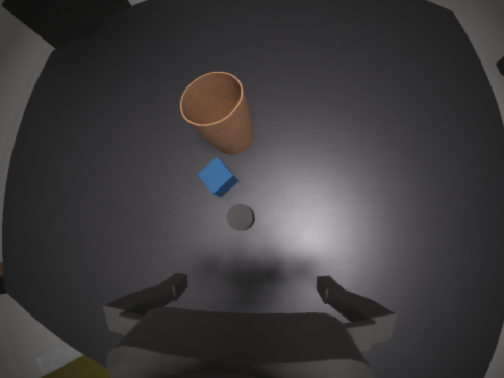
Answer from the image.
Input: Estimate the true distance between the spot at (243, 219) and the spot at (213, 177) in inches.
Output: 2.6
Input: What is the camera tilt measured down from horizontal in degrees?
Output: 76
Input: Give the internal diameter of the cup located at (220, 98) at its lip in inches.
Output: 2.7
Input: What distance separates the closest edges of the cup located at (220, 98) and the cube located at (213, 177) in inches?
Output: 0.5
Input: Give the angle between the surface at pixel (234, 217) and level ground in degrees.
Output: 0
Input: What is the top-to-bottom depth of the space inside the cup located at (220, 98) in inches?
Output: 4.2
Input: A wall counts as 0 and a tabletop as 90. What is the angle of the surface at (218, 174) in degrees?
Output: 90
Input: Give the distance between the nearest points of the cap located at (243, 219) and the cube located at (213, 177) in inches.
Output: 1.0
